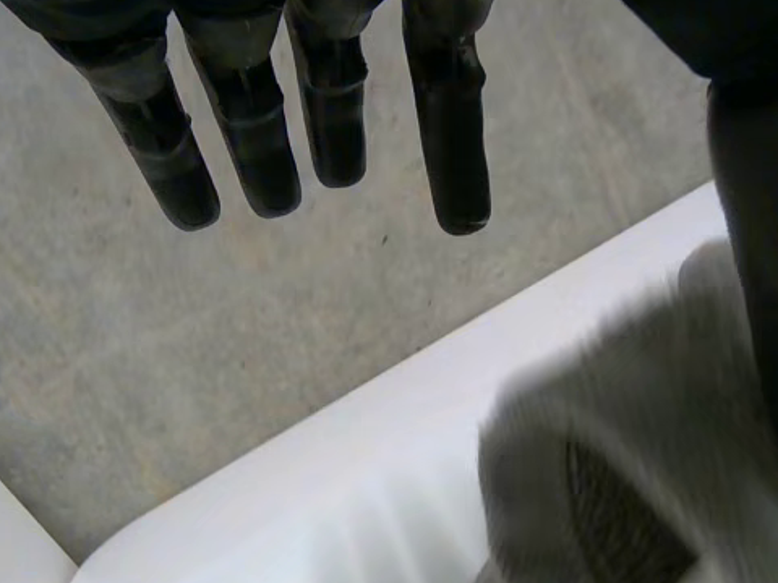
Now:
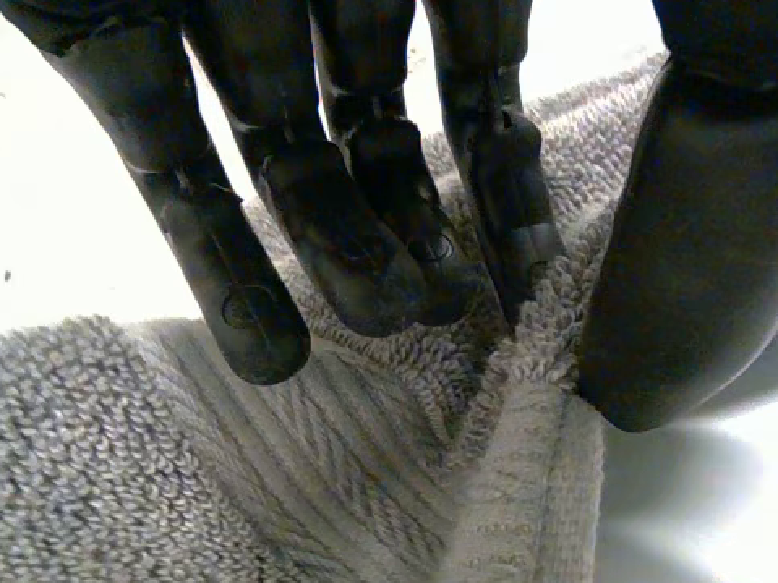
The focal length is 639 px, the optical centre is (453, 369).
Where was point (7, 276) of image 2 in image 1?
[385, 239]
